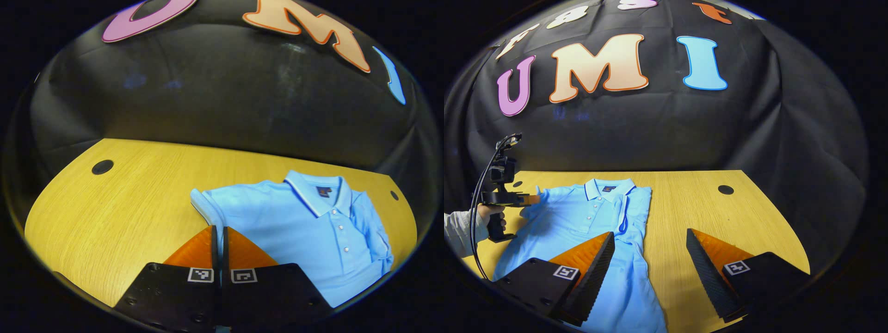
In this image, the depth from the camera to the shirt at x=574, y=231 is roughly twenty-five centimetres.
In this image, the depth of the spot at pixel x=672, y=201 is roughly thirty-nine centimetres.
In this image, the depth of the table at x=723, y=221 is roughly thirty-one centimetres.
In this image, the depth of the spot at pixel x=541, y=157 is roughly forty-six centimetres.
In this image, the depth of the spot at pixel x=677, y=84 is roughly forty-two centimetres.
